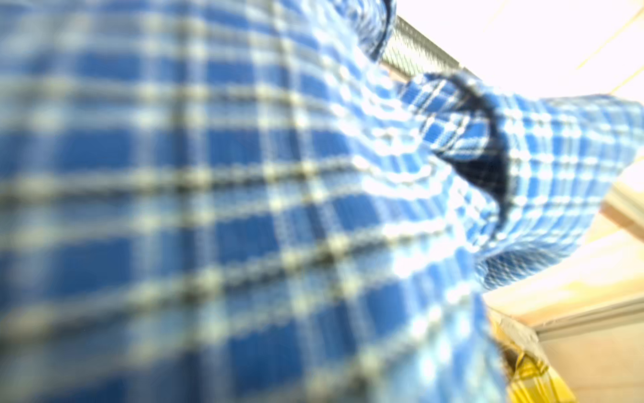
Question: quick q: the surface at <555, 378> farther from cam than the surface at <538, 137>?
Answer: Yes.

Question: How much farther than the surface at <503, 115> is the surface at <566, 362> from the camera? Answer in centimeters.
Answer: 58.8cm.

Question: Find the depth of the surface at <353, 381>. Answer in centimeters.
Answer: 4.1cm.

